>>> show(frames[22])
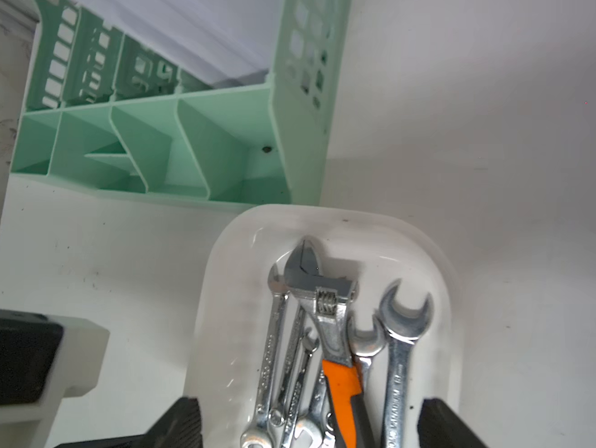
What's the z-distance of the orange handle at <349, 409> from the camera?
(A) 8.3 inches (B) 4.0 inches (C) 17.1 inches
(A) 8.3 inches

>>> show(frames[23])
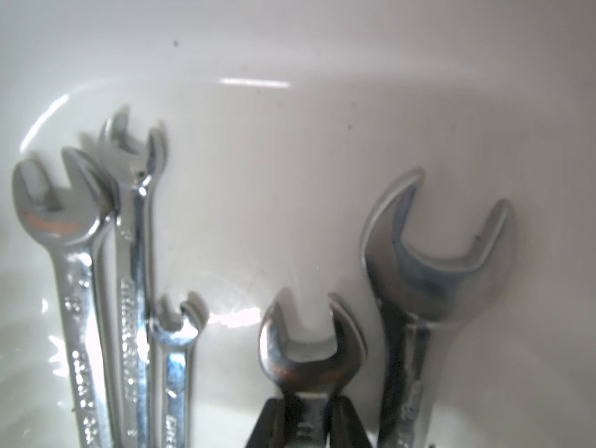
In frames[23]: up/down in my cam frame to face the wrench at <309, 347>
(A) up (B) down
(A) up

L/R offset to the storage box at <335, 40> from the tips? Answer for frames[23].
Right: 0.3 inches.

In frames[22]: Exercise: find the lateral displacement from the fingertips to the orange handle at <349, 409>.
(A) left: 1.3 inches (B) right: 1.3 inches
(B) right: 1.3 inches

